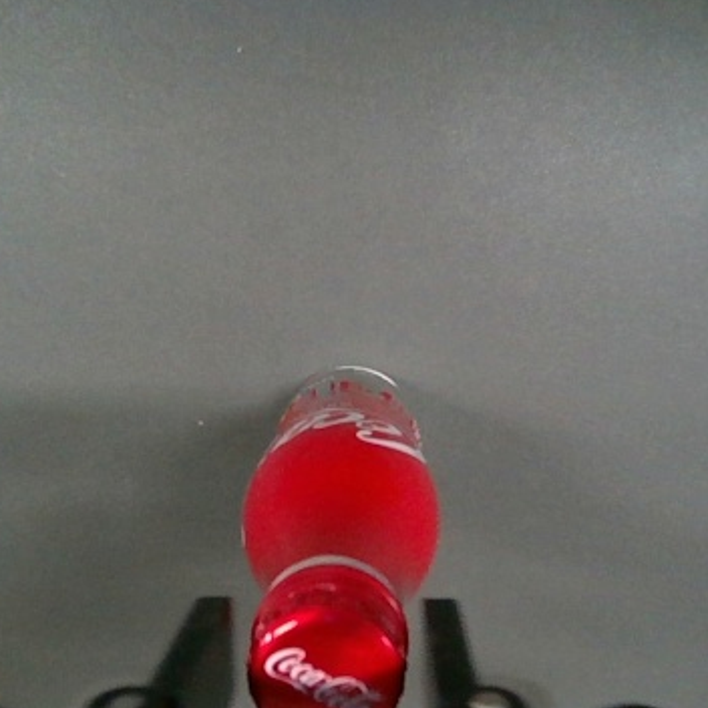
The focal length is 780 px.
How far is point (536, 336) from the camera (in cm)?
30.8
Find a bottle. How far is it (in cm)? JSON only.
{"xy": [340, 501], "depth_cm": 17.6}
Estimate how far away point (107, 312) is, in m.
0.302
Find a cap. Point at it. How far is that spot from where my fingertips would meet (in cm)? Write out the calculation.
Where the fingertips would meet: at (317, 639), depth ~ 15.5 cm
Cap: at (330, 634), depth ~ 12.7 cm
Forward = object depth - fingertip depth = 12.7 - 15.5 = -2.8 cm
Right of the fingertips ~ 0.4 cm
Down from the fingertips ~ -1.0 cm
Total distance = sqrt(forward**2 + right**2 + down**2) = sqrt((-2.8)**2 + 0.4**2 + (-1.0)**2) = 3.0 cm
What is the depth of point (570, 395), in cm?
31.2
